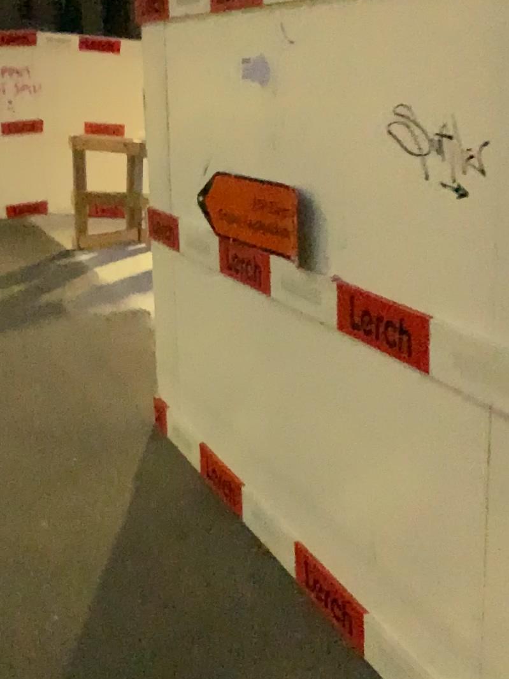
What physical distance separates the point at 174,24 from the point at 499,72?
2.19m

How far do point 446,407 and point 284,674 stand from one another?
1045 mm

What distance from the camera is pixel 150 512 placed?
4172mm

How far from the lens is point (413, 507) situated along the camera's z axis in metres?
2.81

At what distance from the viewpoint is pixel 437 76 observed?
7.91ft

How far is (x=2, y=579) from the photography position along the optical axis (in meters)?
3.67

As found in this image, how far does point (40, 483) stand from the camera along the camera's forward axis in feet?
14.6

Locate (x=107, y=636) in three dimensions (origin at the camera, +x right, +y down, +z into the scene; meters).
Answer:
(-0.47, 0.95, 3.29)

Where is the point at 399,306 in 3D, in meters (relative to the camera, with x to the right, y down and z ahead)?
(0.38, -0.09, 2.74)

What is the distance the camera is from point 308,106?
308 cm

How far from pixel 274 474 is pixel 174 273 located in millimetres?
1172

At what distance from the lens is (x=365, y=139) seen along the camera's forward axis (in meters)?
2.79

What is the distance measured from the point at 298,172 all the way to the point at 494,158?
1.06 meters

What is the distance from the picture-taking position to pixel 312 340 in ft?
10.8

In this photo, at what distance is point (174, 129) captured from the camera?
4.26 metres

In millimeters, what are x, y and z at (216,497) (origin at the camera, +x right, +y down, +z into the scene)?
(-158, 661, 4288)
